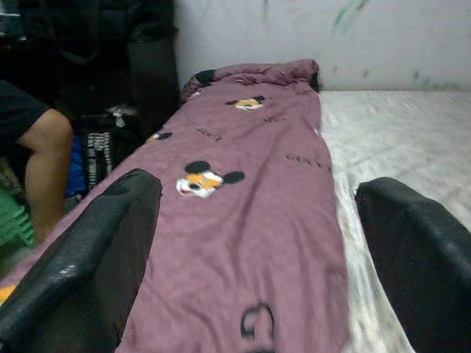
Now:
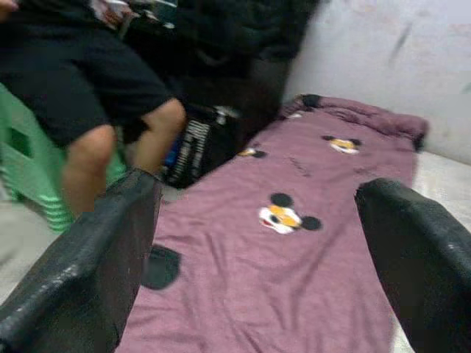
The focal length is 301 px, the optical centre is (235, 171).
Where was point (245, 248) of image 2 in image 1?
[167, 223]
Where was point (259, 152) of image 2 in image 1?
[164, 134]
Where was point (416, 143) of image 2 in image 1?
[312, 84]
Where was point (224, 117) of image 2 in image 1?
[120, 118]
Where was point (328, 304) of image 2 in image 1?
[269, 240]
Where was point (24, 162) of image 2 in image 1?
out of view
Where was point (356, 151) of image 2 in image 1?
[261, 105]
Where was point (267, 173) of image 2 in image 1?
[177, 149]
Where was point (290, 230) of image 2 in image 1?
[212, 190]
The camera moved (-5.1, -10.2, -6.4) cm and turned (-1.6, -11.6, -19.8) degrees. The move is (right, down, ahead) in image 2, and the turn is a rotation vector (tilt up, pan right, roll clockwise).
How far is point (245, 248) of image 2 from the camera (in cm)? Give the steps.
Same point in image 1: (167, 223)
Lens distortion: small
Corrected for the turn = (167, 223) rotated by (1.6, 11.6, 19.8) degrees = (216, 198)
Disparity in y = 198 - 248 = -50 px
Pixels from centre = 198 - 171 = 27 px
Depth = (focal length * move down - pixels from centre * move ahead) / disparity = (301 * (-10.2) - 27 * (-6.4)) / (-50) = (-3070.2 - (-172.8)) / (-50) = -2897.4 / (-50) = 57.9 cm
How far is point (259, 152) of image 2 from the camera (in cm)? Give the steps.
Same point in image 1: (164, 134)
Lens distortion: small
Corrected for the turn = (164, 134) rotated by (1.6, 11.6, 19.8) degrees = (243, 115)
Disparity in y = 115 - 152 = -37 px
Pixels from centre = 115 - 171 = -56 px
Depth = (focal length * move down - pixels from centre * move ahead) / disparity = (301 * (-10.2) - (-56) * (-6.4)) / (-37) = (-3070.2 - 358.4) / (-37) = -3428.6 / (-37) = 92.7 cm
